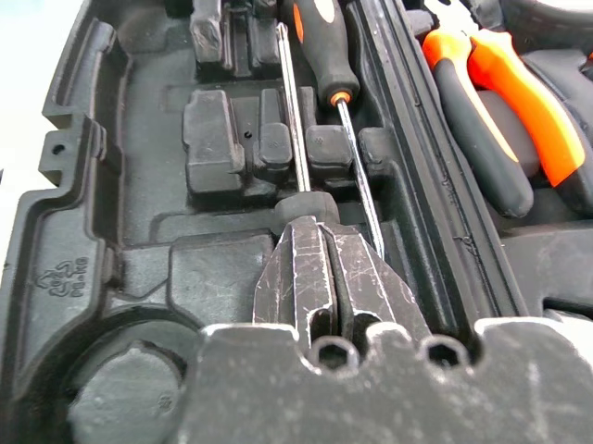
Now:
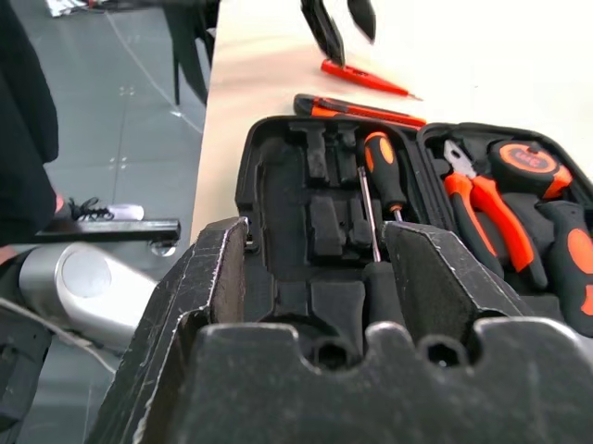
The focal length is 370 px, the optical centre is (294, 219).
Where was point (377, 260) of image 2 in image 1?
[305, 190]
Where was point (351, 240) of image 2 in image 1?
[255, 160]
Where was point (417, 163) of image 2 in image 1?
[376, 18]
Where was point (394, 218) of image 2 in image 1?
[338, 118]
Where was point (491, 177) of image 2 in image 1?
[504, 29]
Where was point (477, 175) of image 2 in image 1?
[480, 29]
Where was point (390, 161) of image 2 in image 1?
[330, 19]
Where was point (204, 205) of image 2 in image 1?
[33, 130]
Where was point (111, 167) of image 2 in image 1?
hidden
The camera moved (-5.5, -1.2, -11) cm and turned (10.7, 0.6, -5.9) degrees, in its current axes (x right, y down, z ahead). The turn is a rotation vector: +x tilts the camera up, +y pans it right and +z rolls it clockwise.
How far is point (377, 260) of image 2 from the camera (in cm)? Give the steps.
Same point in image 1: (305, 190)
Lens distortion: small
Without the rotation = (305, 190) rotated by (-10.7, -0.6, 5.9) degrees = (301, 260)
Parallax in x = 301 - 377 = -76 px
Pixels from centre = 301 - 294 = 7 px
Depth = (focal length × move right - pixels from centre × move ahead) / parallax = (370 × (-5.5) - 7 × (-11)) / (-76) = (-2035 - (-77)) / (-76) = -1958 / (-76) = 25.8 cm
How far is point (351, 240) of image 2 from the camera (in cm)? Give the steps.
Same point in image 1: (255, 160)
Lens distortion: small
Without the rotation = (255, 160) rotated by (-10.7, -0.6, 5.9) degrees = (254, 226)
Parallax in x = 254 - 351 = -97 px
Pixels from centre = 254 - 294 = -40 px
Depth = (focal length × move right - pixels from centre × move ahead) / parallax = (370 × (-5.5) - (-40) × (-11)) / (-97) = (-2035 - 440) / (-97) = -2475 / (-97) = 25.5 cm
